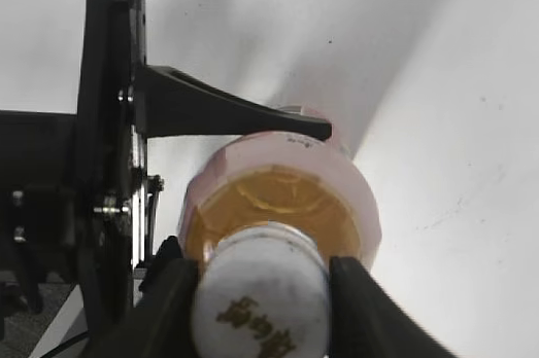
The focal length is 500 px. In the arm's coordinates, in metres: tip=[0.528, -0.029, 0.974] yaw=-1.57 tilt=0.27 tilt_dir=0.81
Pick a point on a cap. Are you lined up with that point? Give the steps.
Cap: pixel (260, 320)
Where the gripper would land: (265, 295)
Error right in the picture: about 0.003 m
Error up in the picture: about 0.004 m
Picture right, in the arm's axes = (cos(yaw), sin(yaw)) = (cos(-1.57), sin(-1.57)) = (0.001, -1.000)
Picture up, in the arm's axes = (-sin(yaw), cos(yaw)) = (1.000, 0.001)
Move = error right * picture right + error up * picture up = 0.003 * (0.001, -1.000) + 0.004 * (1.000, 0.001) = (0.004, -0.003) m
Target = tip + move = (0.528, -0.029) + (0.004, -0.003) = (0.532, -0.032) m
Distance to move = sqrt(0.004^2 + (-0.003)^2) = 0.005 m
Lined up (within 0.02 m)? 0.005 < 0.02, so yes
